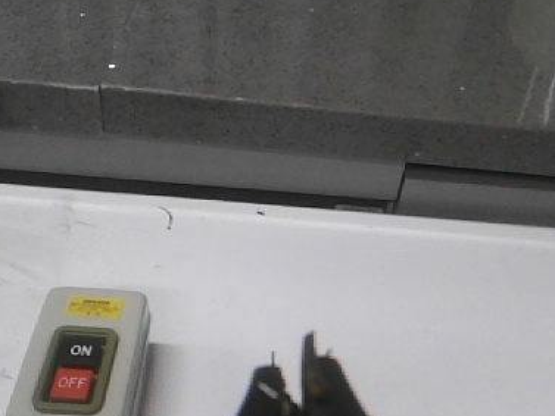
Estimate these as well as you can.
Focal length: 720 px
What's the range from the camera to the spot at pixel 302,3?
64.1 cm
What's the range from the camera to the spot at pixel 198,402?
41.7 cm
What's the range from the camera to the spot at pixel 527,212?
57.5 cm
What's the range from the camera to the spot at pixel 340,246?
53.4 cm
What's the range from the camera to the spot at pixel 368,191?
56.8 cm
